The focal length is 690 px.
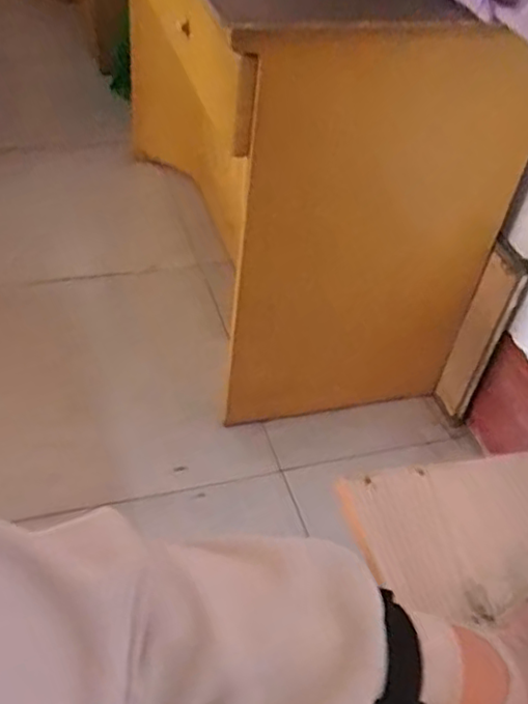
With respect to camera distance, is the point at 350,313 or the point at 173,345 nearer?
the point at 350,313

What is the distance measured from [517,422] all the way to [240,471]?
1.465 ft

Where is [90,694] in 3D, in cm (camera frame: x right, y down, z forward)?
(-6.9, 13.7, 26.7)

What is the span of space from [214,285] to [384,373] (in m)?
0.502

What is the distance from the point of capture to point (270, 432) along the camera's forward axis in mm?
1171

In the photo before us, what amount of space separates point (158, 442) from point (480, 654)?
82.9cm

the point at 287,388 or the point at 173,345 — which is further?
the point at 173,345

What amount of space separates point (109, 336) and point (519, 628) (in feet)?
3.744

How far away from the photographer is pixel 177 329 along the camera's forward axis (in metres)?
1.496

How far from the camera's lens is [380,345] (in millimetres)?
1168

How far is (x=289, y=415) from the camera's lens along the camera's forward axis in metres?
1.197

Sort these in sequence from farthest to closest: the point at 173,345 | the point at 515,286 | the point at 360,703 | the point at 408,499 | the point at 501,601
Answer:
the point at 173,345 → the point at 515,286 → the point at 408,499 → the point at 501,601 → the point at 360,703

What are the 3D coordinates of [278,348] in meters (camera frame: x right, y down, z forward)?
(0.024, -0.003, 1.127)

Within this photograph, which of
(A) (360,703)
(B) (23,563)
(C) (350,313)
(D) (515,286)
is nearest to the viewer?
(B) (23,563)

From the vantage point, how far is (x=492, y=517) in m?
0.522

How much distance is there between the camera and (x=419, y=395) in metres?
1.243

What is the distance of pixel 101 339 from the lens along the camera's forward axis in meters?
1.447

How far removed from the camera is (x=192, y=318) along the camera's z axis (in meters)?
1.506

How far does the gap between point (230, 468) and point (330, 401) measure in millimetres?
213

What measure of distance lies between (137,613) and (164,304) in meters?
1.239

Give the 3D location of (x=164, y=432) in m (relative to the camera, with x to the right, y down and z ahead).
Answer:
(-0.168, 0.138, 1.147)

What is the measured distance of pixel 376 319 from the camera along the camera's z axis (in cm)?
114.4

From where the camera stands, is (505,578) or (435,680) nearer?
(435,680)
